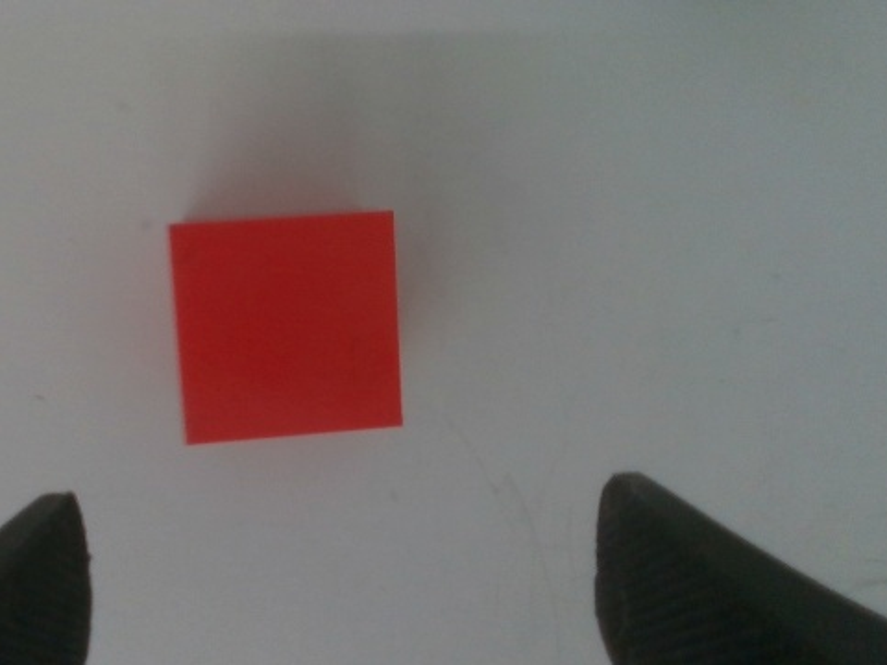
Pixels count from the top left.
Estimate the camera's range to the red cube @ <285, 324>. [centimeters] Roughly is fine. 18cm
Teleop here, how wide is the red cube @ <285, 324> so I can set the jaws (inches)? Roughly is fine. 2in
